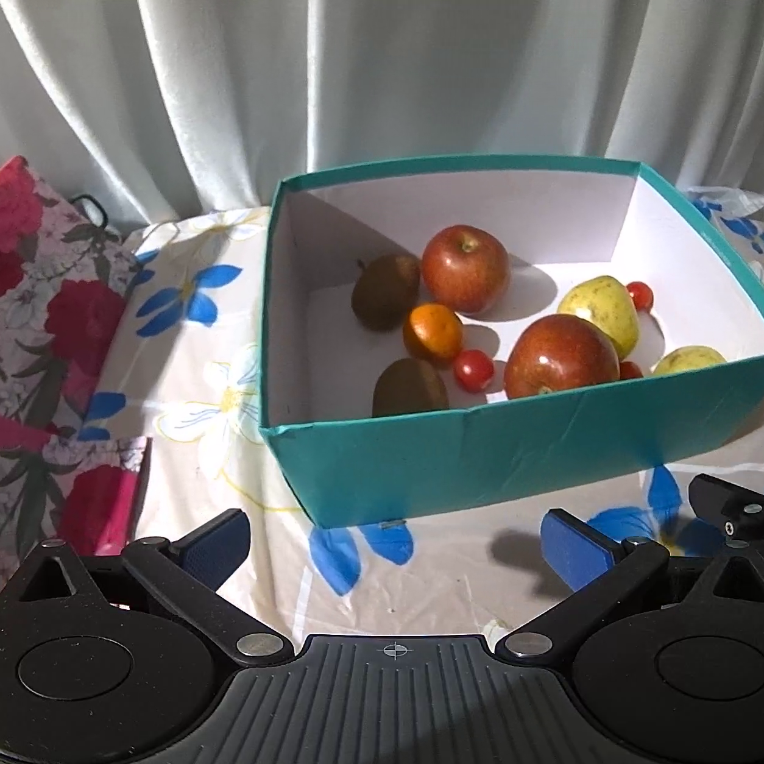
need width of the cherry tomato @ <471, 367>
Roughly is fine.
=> ~28 millimetres.
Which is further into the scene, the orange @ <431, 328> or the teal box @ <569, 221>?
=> The teal box.
